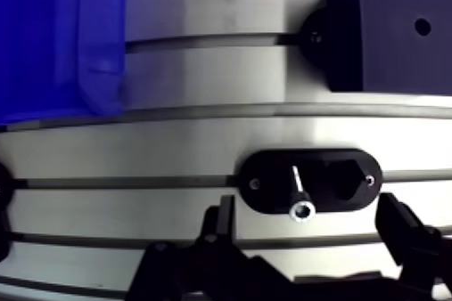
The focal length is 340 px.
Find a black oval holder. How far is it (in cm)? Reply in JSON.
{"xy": [335, 179], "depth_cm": 23.1}
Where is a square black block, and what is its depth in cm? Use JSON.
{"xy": [402, 46], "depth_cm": 15.9}
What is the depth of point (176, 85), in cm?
23.2
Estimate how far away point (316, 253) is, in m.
0.258
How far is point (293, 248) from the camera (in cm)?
25.8
